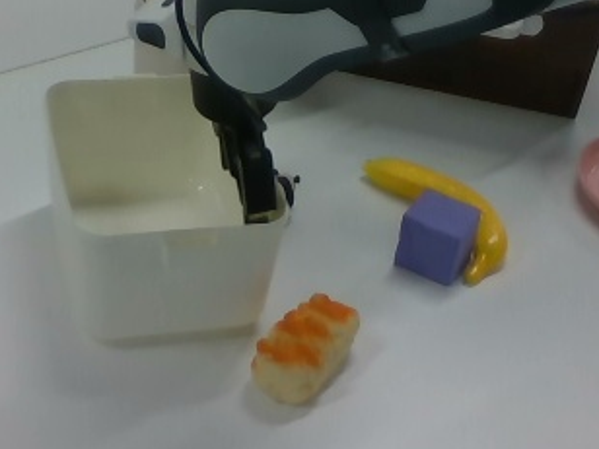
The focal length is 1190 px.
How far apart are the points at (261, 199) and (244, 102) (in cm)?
9.1
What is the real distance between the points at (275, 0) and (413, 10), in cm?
9.4
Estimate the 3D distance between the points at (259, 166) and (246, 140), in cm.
3.2
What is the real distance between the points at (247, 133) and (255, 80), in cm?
19.6
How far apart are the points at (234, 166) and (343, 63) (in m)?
0.264
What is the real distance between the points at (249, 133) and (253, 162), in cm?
3.0
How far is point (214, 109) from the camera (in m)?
0.984
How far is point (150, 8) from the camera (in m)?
0.986
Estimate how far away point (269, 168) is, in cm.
98.0
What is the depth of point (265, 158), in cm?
97.8
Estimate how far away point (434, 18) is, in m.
0.725
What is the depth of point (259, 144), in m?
0.999
